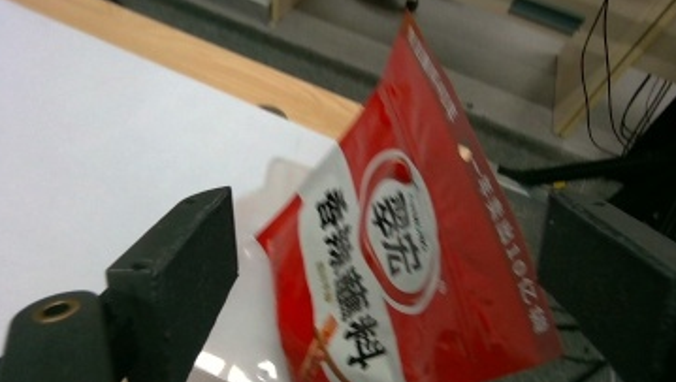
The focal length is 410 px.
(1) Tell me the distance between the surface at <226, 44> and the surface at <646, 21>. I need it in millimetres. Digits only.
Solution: 1327
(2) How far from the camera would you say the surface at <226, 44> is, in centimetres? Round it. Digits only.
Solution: 147
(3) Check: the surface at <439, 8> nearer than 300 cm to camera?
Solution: Yes.
